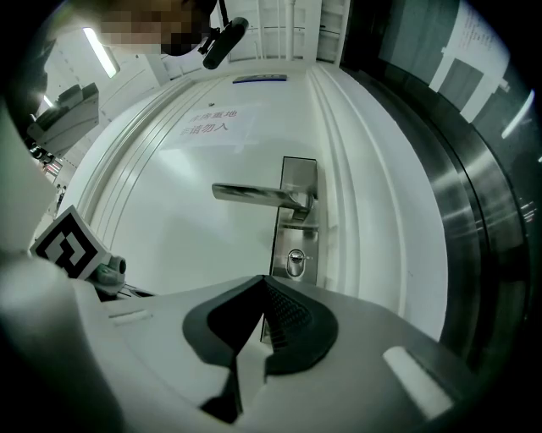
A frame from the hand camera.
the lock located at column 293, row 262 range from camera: 6.8 in
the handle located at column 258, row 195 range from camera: 6.0 in
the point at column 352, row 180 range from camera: 7.2 in
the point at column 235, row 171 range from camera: 9.9 in
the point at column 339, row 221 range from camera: 6.7 in
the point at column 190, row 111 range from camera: 14.7 in
